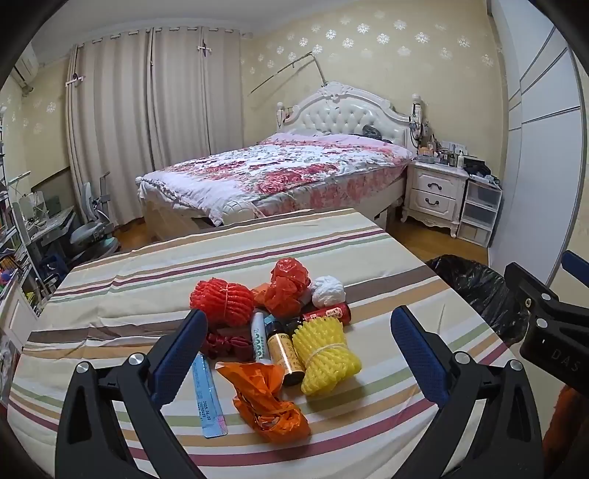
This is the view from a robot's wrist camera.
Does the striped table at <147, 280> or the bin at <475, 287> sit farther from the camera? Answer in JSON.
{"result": "bin"}
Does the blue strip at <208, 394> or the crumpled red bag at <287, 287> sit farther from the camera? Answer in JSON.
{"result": "crumpled red bag"}
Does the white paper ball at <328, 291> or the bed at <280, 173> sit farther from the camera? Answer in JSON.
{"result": "bed"}
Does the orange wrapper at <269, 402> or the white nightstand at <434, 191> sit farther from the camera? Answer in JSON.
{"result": "white nightstand"}
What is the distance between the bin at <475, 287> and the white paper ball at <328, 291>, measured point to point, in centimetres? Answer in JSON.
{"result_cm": 41}
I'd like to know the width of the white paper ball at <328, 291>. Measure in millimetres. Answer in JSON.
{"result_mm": 39}
